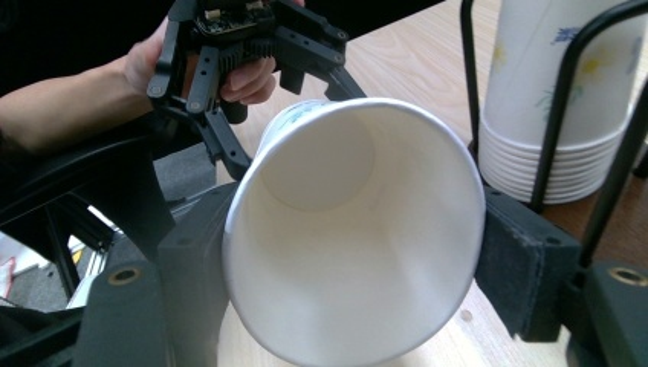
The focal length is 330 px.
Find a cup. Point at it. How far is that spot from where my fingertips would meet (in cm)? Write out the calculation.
Where the fingertips would meet: pixel (349, 202), depth ≈ 11.2 cm
Cup: pixel (353, 225), depth ≈ 14.2 cm
Forward = object depth - fingertip depth = 14.2 - 11.2 = 3.0 cm
Right of the fingertips ≈ 0.4 cm
Down from the fingertips ≈ 1.2 cm
Straight-line distance = √(forward² + right² + down²) = √(3.0² + 0.4² + 1.2²) = 3.3 cm
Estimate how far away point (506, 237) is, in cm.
7.5
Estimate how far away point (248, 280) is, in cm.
8.4
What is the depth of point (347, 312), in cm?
9.6
